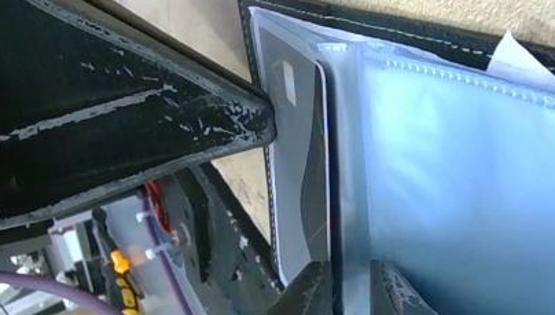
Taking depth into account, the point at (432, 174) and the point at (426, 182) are 3 millimeters apart.
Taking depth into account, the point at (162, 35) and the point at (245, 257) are 140 millimeters apart.
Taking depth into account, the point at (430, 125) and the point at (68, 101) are 103 millimeters apart.
